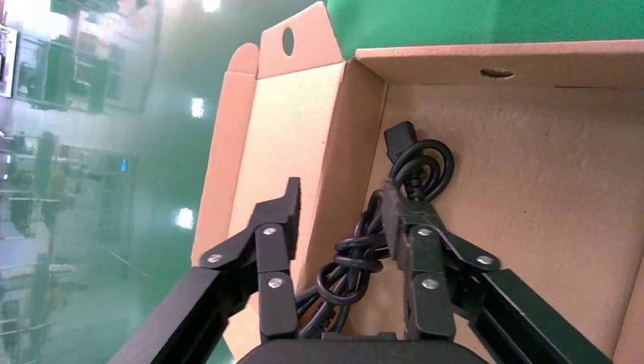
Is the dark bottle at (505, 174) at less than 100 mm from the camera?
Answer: dark bottle not visible
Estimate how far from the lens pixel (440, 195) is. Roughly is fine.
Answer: 229 mm
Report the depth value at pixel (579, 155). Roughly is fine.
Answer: 183 mm
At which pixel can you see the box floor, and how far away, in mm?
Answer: (531, 189), 197 mm
